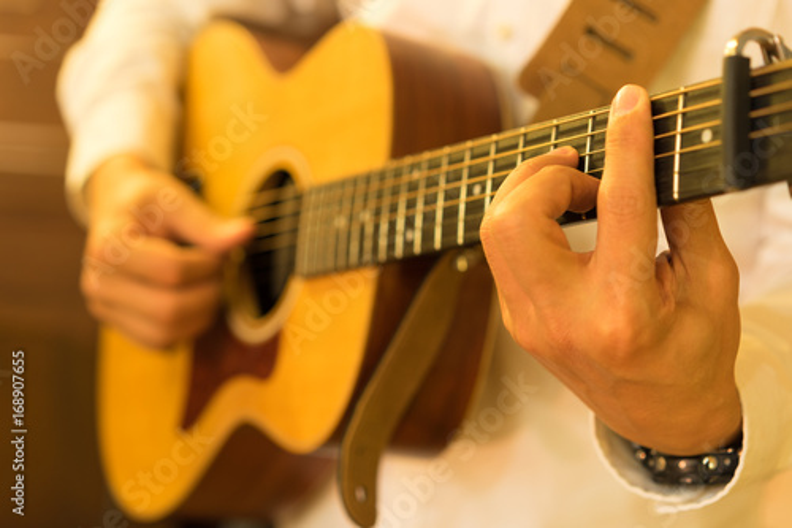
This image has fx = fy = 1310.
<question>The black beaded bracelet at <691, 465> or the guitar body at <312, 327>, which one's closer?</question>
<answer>the black beaded bracelet</answer>
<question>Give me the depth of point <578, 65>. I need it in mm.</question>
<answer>approximately 838 millimetres</answer>
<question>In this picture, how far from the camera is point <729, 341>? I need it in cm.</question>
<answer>approximately 66.3 centimetres</answer>
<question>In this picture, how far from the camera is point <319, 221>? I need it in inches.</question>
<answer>approximately 35.9 inches</answer>
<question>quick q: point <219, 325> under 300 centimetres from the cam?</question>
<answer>yes</answer>
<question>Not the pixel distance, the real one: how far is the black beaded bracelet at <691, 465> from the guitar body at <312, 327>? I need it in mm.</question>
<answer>approximately 298 millimetres</answer>
